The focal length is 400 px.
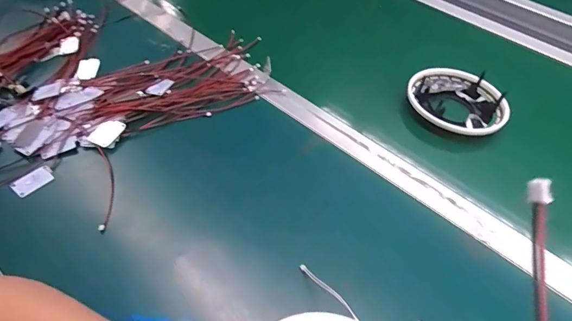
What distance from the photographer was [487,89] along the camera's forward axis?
1.845 feet

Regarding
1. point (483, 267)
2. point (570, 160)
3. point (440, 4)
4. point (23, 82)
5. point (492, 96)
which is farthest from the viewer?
point (440, 4)

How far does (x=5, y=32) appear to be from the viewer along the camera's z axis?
571mm

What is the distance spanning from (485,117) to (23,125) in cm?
58.6

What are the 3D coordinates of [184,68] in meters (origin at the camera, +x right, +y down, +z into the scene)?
(-0.143, -0.130, 0.560)

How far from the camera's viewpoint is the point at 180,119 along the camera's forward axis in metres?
0.499

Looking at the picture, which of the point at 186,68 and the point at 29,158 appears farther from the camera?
the point at 186,68

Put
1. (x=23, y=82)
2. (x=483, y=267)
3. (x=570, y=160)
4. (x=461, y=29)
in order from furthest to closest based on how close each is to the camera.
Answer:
(x=461, y=29) → (x=570, y=160) → (x=23, y=82) → (x=483, y=267)

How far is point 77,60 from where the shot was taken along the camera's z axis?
1.830ft

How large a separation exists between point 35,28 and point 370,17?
4.361 ft

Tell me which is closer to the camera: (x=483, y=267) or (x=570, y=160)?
(x=483, y=267)

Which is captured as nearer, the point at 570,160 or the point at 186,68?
the point at 186,68

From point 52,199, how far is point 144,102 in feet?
0.516

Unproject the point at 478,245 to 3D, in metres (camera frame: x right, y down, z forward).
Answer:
(0.200, 0.089, 0.411)

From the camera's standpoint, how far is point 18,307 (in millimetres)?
262

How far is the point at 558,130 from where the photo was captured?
1.083m

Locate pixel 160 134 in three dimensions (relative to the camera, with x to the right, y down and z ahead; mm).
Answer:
(-151, -31, 478)

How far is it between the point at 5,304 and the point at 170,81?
341mm

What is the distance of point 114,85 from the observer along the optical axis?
1.689ft

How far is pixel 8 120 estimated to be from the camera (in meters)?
0.471

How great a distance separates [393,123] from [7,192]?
5.864 feet

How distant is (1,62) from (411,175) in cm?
54.6

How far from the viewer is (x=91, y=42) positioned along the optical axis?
58.7 cm
